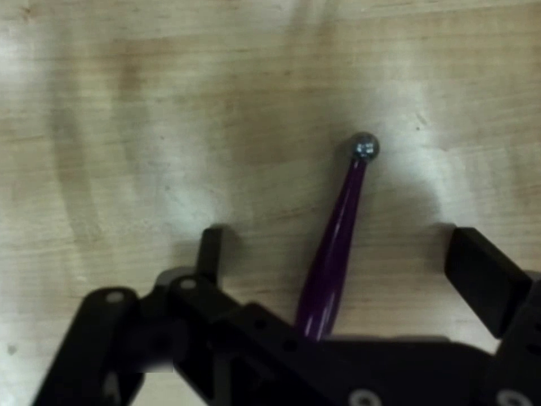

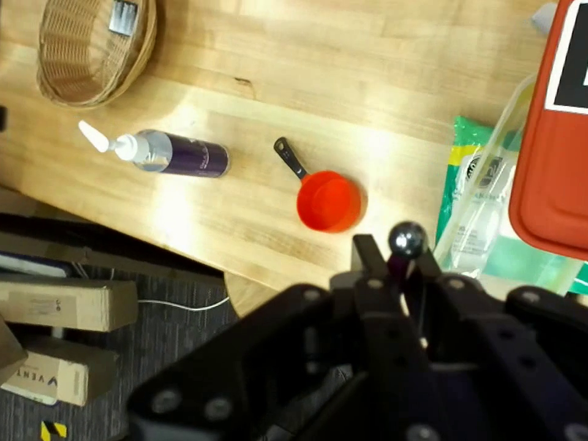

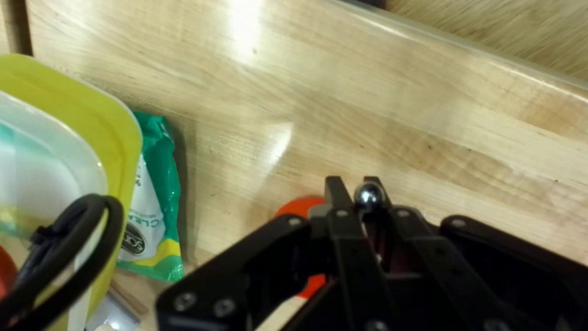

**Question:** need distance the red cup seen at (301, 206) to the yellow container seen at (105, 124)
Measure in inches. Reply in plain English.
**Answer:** The estimated distance from the yellow container seen at (105, 124) to the red cup seen at (301, 206) is 5.5 inches.

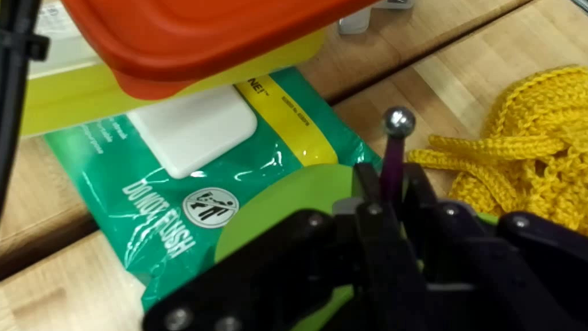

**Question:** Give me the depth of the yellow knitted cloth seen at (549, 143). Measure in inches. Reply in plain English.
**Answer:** Measured from the camera, the yellow knitted cloth seen at (549, 143) is 9.3 inches away.

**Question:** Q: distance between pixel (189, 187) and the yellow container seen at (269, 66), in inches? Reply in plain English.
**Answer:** distance from pixel (189, 187) to the yellow container seen at (269, 66) is roughly 3.3 inches

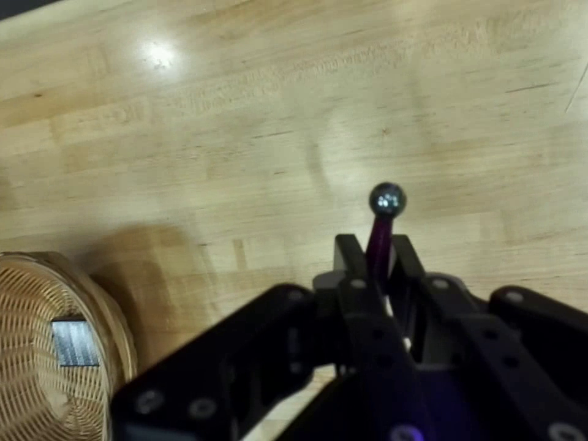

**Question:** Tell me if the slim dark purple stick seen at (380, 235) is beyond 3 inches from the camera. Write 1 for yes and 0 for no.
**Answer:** 1

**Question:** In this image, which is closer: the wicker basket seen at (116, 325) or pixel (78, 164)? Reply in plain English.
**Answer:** Depth-wise, of the wicker basket seen at (116, 325) and pixel (78, 164), the nearer is the wicker basket seen at (116, 325).

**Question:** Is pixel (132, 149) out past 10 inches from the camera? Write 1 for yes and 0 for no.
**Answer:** 1

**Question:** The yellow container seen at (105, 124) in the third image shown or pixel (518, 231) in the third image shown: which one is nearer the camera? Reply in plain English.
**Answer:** Of the yellow container seen at (105, 124) in the third image shown and pixel (518, 231) in the third image shown, the one in front from the camera's view is the yellow container seen at (105, 124) in the third image shown.

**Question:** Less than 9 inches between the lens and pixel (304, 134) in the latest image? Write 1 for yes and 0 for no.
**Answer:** 0

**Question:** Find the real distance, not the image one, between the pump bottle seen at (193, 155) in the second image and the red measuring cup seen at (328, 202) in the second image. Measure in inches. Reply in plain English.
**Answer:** The pump bottle seen at (193, 155) in the second image and the red measuring cup seen at (328, 202) in the second image sit about 6.7 inches from each other.

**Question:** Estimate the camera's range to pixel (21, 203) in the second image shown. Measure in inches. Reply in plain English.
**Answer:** The distance from the camera to pixel (21, 203) in the second image shown is 31.1 inches.

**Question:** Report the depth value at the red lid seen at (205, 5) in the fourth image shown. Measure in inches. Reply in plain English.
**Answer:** The depth of the red lid seen at (205, 5) in the fourth image shown is 7.5 inches.

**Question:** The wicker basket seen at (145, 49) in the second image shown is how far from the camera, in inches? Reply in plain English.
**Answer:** Seen from the camera, the wicker basket seen at (145, 49) in the second image shown lies at a depth of 23.6 inches.

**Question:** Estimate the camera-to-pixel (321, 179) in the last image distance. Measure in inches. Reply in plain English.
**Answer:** The camera is separated from pixel (321, 179) in the last image by 14.0 inches.

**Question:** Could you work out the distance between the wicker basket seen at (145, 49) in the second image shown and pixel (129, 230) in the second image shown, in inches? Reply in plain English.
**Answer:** As the crow flies, the wicker basket seen at (145, 49) in the second image shown to pixel (129, 230) in the second image shown is 10.5 inches.

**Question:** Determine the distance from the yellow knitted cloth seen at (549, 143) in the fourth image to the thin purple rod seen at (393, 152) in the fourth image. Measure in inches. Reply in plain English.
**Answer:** distance from the yellow knitted cloth seen at (549, 143) in the fourth image to the thin purple rod seen at (393, 152) in the fourth image is roughly 5.5 inches

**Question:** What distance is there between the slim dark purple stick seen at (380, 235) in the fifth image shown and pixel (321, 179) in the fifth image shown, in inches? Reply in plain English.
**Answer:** The distance from the slim dark purple stick seen at (380, 235) in the fifth image shown to pixel (321, 179) in the fifth image shown is 7.8 inches.

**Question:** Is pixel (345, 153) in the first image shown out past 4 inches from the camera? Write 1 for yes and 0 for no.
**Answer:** 1

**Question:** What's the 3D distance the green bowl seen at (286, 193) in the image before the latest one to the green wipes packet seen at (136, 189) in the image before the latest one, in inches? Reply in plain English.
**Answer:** The distance from the green bowl seen at (286, 193) in the image before the latest one to the green wipes packet seen at (136, 189) in the image before the latest one is 3.7 inches.

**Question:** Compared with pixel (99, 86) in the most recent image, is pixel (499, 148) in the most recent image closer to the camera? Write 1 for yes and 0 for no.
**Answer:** 1

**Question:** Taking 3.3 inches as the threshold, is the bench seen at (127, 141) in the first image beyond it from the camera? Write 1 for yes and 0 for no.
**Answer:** 1

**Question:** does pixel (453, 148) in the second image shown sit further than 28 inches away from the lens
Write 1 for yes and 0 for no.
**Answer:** 0

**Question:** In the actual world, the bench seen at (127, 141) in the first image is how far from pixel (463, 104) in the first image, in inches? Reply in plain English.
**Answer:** The distance from the bench seen at (127, 141) in the first image to pixel (463, 104) in the first image is 5.3 inches.

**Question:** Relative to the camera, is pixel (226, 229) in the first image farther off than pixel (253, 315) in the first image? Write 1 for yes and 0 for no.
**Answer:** 1

